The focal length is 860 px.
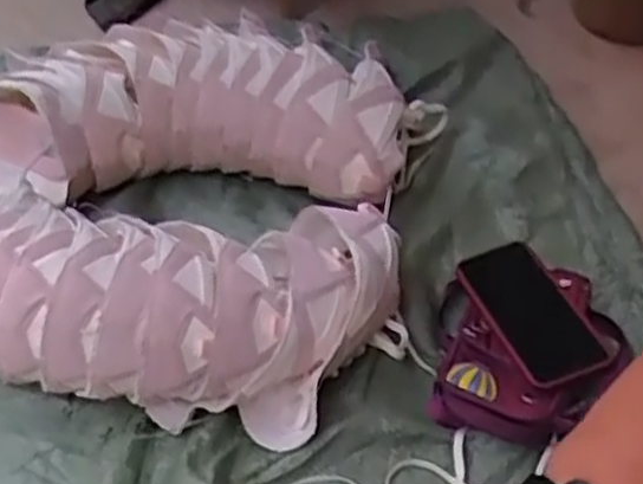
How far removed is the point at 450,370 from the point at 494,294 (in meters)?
0.094

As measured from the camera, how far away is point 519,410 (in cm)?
76.2

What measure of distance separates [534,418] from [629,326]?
172 millimetres

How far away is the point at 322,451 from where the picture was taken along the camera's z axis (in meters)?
0.773

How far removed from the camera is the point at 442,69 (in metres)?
1.081

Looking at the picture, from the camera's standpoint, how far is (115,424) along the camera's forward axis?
31.36 inches

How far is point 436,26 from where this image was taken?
112.3 cm

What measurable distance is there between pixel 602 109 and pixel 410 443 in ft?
1.691

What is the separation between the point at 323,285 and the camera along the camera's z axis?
2.520 ft

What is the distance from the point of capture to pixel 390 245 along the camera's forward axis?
0.800 metres

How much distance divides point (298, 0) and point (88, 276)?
0.572 meters

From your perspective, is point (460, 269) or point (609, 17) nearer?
point (460, 269)

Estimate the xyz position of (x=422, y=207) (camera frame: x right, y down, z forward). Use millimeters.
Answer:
(110, -37, 949)

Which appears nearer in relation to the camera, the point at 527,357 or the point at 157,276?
the point at 157,276

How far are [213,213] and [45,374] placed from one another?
0.277 meters

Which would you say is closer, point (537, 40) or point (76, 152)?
point (76, 152)

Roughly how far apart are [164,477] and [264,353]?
15.1 cm

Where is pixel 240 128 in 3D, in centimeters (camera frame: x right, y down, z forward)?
(-8.5, -11.9, 90.5)

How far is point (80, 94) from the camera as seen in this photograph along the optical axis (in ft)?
2.860

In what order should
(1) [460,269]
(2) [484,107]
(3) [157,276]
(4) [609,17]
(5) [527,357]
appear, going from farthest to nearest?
1. (4) [609,17]
2. (2) [484,107]
3. (1) [460,269]
4. (5) [527,357]
5. (3) [157,276]

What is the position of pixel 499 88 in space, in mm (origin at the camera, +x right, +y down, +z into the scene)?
(211, -183, 1041)

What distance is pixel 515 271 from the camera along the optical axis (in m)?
0.855

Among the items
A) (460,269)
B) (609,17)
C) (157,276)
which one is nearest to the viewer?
(157,276)
